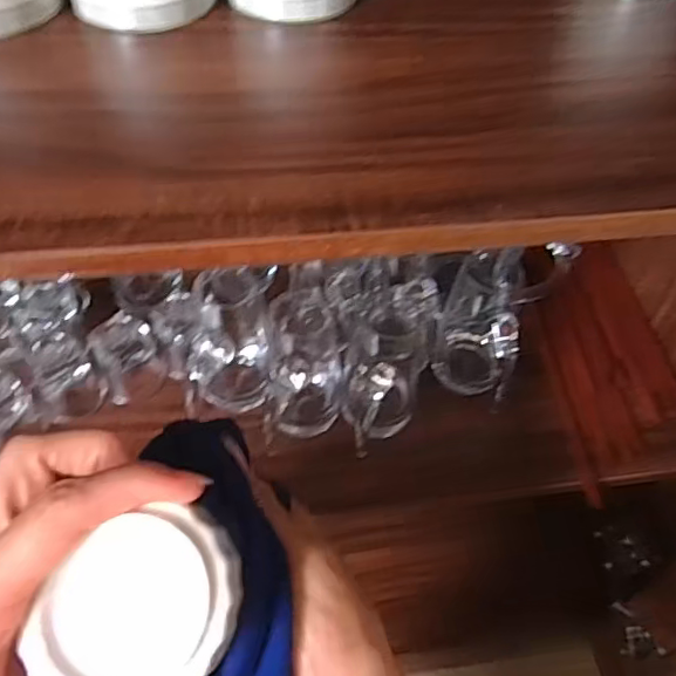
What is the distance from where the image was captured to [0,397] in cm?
38.3

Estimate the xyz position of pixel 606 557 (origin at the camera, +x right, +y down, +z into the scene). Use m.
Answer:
(0.220, 0.178, 0.554)

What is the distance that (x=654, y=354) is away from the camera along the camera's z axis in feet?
1.494

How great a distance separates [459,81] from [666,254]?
0.846ft

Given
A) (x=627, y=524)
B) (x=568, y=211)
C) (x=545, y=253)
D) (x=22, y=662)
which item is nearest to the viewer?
(x=22, y=662)

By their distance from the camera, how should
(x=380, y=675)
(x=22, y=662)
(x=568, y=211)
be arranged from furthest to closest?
(x=380, y=675) → (x=568, y=211) → (x=22, y=662)

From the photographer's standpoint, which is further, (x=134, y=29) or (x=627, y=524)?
(x=627, y=524)

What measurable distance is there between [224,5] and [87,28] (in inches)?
2.56

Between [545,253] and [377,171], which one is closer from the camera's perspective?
[377,171]

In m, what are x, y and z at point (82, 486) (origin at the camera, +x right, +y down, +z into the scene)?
(-0.074, 0.042, 0.195)

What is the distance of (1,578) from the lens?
0.610ft

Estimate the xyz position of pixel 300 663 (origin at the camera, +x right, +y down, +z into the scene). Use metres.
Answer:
(-0.013, 0.112, 0.239)

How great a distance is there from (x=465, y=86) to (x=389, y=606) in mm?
478

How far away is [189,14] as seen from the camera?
0.289m

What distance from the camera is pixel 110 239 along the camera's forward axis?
20.4 cm

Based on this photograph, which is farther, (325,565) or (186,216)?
(325,565)

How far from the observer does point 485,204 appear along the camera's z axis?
220 millimetres

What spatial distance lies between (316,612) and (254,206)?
5.62 inches

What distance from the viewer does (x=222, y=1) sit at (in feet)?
1.000

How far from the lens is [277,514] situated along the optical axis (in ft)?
0.841

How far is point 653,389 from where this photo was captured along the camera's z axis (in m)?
0.441

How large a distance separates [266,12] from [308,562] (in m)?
0.242

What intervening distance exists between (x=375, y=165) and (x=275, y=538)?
139 millimetres
